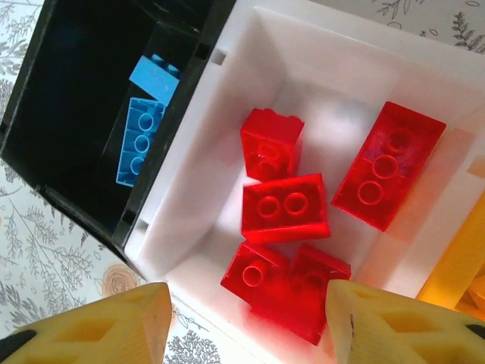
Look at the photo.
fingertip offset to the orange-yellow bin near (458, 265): Right 0.072 m; up 0.003 m; forward 0.009 m.
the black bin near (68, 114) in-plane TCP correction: Left 0.124 m; up 0.028 m.
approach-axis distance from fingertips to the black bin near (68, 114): 0.138 m.
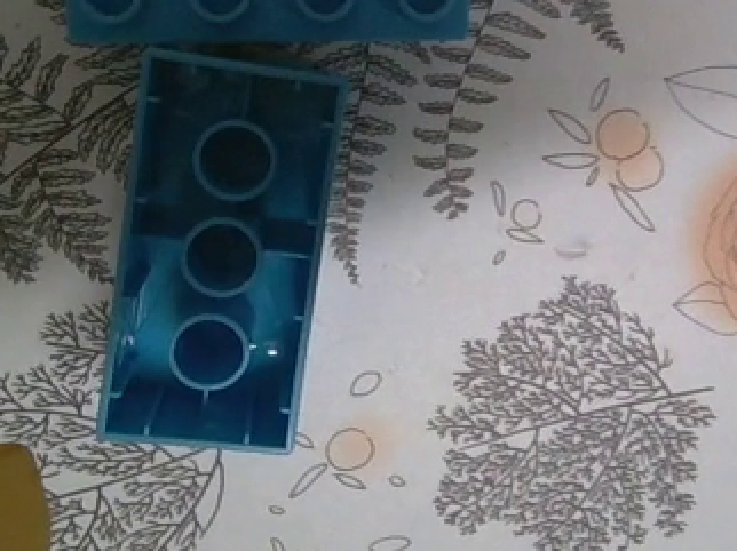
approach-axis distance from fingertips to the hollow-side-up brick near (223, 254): 0.051 m.
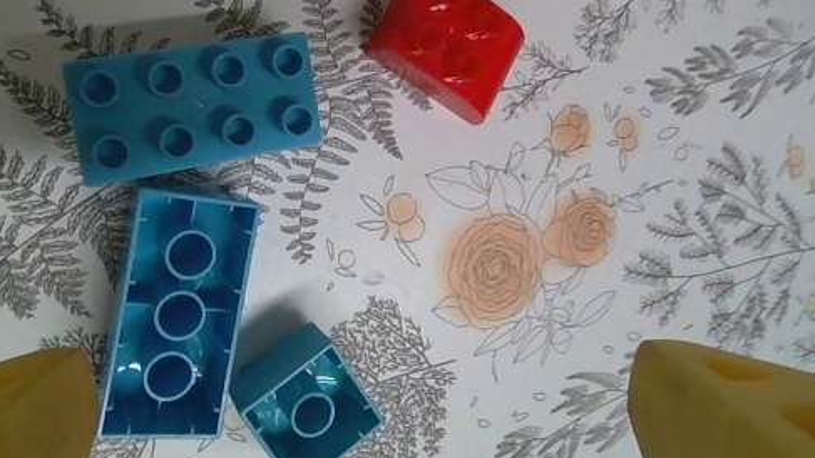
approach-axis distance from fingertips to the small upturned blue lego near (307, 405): 0.066 m.
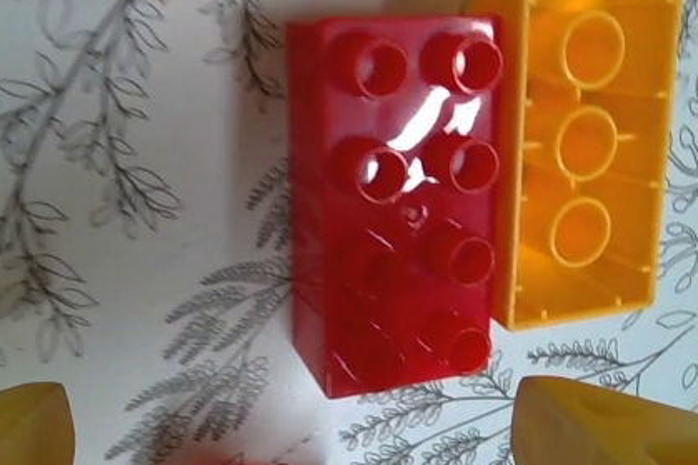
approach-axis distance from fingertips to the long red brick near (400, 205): 0.023 m.
